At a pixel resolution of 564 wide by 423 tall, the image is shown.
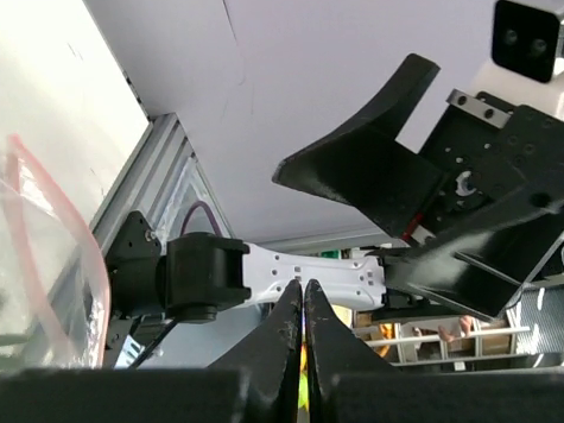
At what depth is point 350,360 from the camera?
0.270ft

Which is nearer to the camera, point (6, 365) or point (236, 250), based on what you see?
point (6, 365)

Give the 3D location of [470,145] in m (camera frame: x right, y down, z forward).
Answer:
(0.108, -0.038, 0.262)

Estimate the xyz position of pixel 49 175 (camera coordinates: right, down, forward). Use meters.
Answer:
(-0.226, -0.035, 0.461)

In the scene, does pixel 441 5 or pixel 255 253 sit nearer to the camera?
pixel 255 253

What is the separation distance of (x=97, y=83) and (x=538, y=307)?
485.0 centimetres

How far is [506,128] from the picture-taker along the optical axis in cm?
24.2

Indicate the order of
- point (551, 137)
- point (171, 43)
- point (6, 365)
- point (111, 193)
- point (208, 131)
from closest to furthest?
point (551, 137)
point (6, 365)
point (111, 193)
point (171, 43)
point (208, 131)

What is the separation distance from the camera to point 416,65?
0.885 feet

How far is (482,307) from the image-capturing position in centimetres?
21.3

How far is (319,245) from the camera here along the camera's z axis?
2.858ft

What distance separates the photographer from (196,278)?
450 millimetres

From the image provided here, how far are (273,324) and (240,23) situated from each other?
1.968 ft

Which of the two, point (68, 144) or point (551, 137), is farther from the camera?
point (68, 144)

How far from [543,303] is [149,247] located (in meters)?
4.782

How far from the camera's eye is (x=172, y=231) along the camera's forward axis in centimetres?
66.6

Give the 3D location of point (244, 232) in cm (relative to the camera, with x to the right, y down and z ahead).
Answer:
(-7.3, 3.8, 88.9)

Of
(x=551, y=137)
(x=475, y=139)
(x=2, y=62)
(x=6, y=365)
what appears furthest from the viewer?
(x=2, y=62)

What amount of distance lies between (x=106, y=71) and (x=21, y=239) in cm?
25.7

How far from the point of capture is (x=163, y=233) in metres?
0.637

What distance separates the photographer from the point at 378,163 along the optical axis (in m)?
0.273

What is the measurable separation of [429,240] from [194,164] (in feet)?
2.013

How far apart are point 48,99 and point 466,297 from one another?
1.444ft
